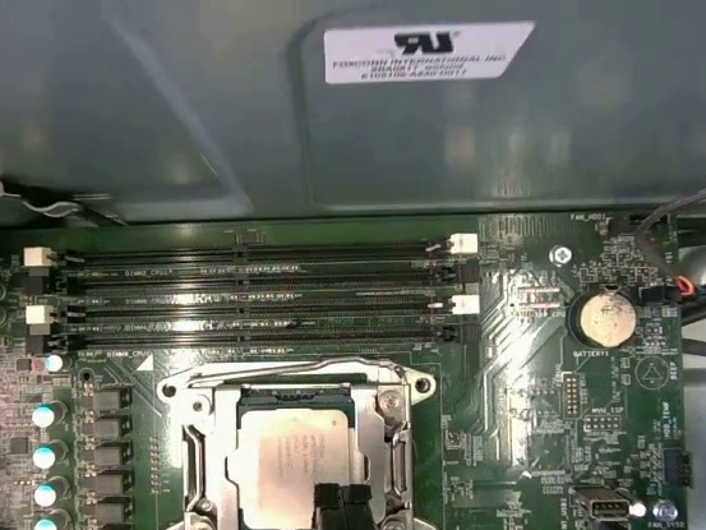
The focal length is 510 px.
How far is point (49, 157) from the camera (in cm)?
13.0
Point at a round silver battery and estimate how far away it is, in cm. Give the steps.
Location: (605, 310)
Edge pixels: (581, 332), (634, 306)
Apparent size = sqrt((634 - 581)^2 + (332 - 306)^2) = 59 px
True size: about 2.1 cm
Depth = focal length * true size / apparent size = 510 * 2.1 / 59 = 18.2 cm
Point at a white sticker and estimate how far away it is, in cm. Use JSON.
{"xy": [428, 53], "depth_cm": 7.9}
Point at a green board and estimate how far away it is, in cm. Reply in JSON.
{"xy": [517, 385], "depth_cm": 18.6}
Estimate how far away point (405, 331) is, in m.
0.185
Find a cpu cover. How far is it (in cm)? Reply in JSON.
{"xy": [396, 428], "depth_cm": 18.1}
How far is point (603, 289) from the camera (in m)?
0.179
